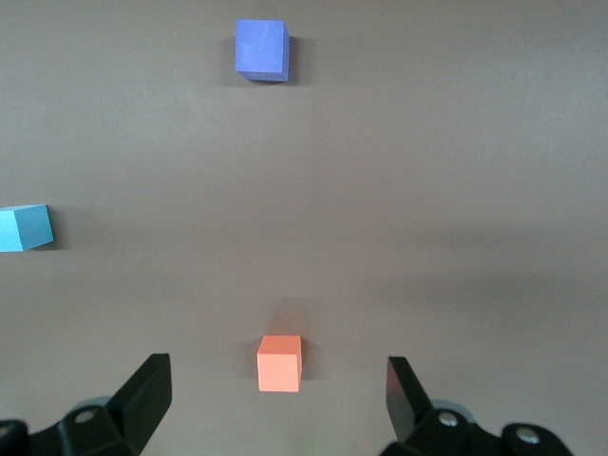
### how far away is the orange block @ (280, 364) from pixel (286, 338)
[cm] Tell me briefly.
Somewhere around 5.2 cm.

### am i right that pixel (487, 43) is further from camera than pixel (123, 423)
yes

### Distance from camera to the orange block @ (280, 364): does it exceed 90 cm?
no

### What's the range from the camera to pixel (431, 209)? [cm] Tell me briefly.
53.9 cm from the camera.

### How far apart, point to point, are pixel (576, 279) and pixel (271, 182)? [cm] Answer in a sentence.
My estimate is 48.0 cm.

